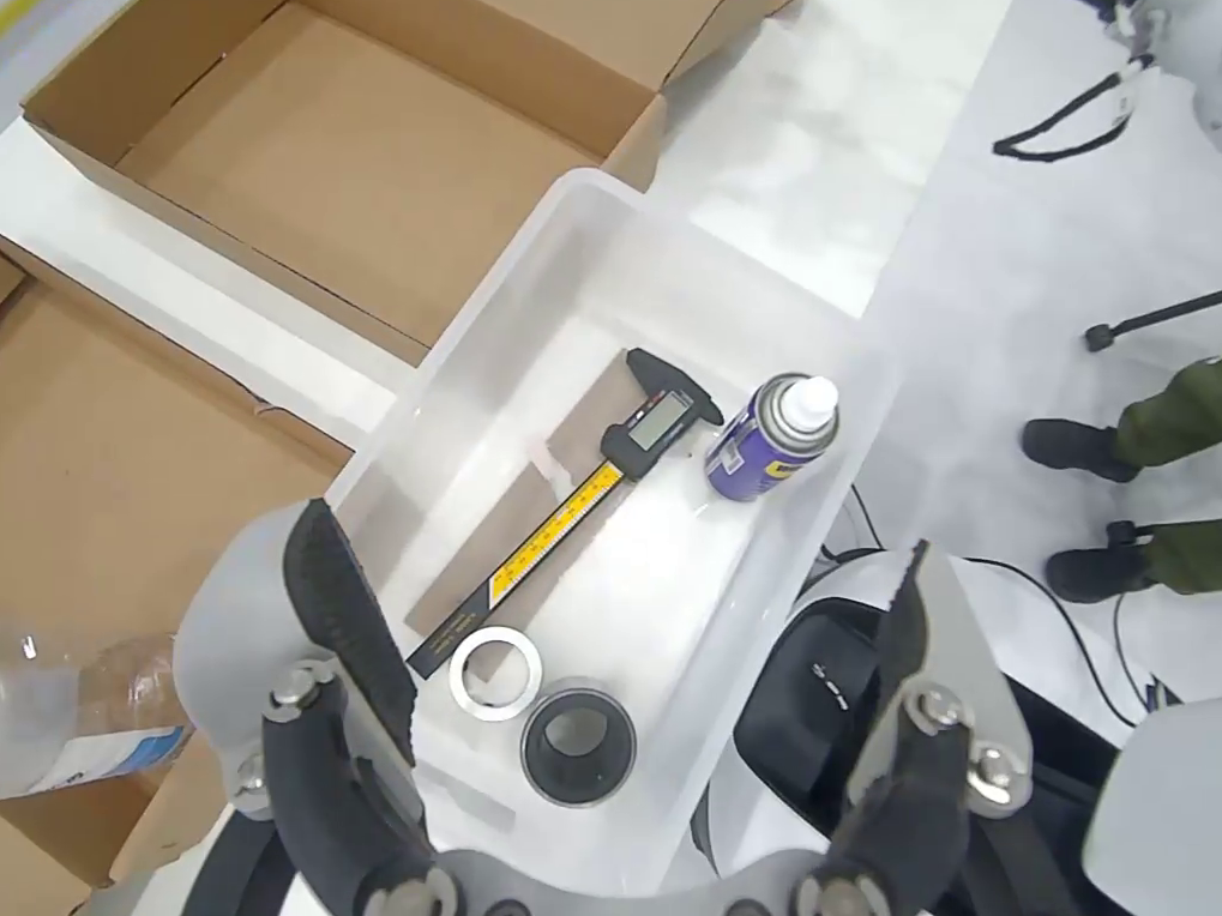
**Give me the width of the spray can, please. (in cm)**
Somewhere near 4.0 centimetres.

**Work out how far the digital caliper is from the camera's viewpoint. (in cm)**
Depth: 33.9 centimetres.

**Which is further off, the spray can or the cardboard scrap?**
the cardboard scrap

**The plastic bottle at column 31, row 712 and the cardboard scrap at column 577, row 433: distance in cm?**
Roughly 27.2 centimetres in a straight line.

